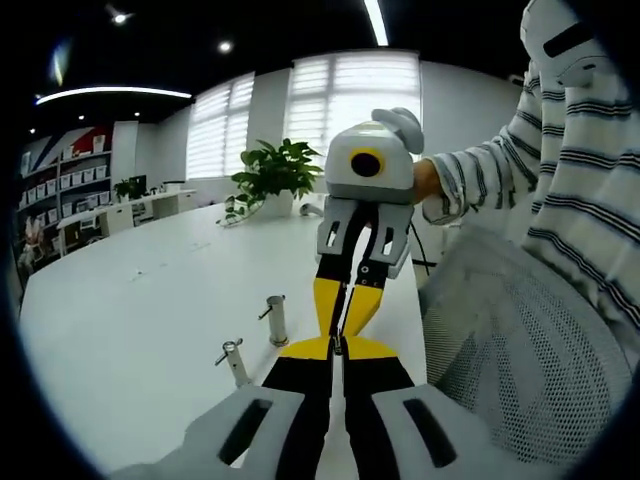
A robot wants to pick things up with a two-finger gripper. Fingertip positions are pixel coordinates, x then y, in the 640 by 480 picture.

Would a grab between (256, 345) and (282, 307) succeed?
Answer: Yes

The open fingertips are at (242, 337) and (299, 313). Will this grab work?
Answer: Yes

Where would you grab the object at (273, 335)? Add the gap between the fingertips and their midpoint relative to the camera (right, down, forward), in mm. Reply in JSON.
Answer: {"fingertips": [[261, 312], [297, 326]], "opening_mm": 53, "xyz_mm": [-67, 91, 240]}

